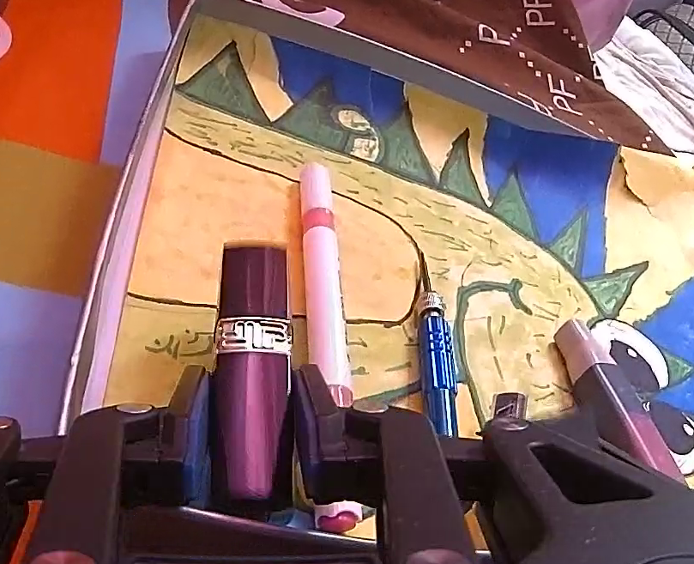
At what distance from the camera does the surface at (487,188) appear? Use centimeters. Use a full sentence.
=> In camera coordinates, the surface at (487,188) has a depth of 34.4 centimeters.
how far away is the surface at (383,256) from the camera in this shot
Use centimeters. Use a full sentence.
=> The range from the camera to the surface at (383,256) is 26.6 centimeters.
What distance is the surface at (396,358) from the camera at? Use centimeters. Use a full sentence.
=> The distance from the camera to the surface at (396,358) is 23.1 centimeters.
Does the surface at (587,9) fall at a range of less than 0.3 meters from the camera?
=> no
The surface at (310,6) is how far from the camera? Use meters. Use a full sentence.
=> The surface at (310,6) appears at a camera distance of 0.383 meters.
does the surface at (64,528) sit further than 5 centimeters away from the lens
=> yes
